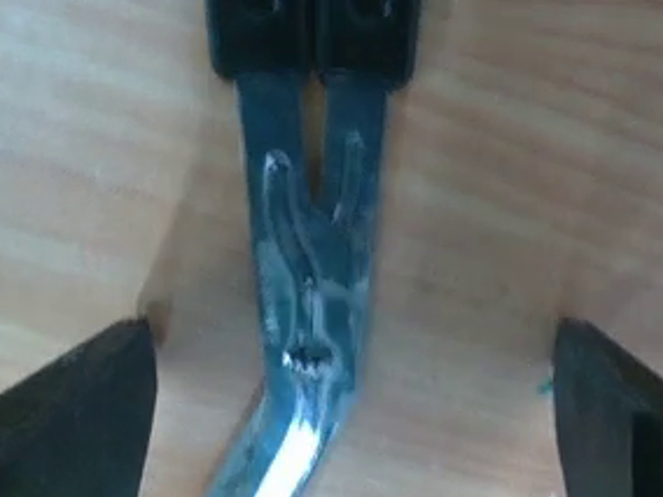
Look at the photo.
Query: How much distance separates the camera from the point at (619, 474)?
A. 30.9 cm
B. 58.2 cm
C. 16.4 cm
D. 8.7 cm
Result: D
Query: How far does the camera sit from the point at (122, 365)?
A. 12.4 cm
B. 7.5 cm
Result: A
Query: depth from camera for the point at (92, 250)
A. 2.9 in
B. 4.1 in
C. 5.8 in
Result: C
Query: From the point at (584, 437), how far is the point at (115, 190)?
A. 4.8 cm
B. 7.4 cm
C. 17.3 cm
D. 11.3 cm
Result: B
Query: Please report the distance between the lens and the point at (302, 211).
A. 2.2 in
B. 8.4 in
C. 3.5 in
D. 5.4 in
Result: D
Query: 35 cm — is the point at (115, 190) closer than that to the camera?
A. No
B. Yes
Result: B
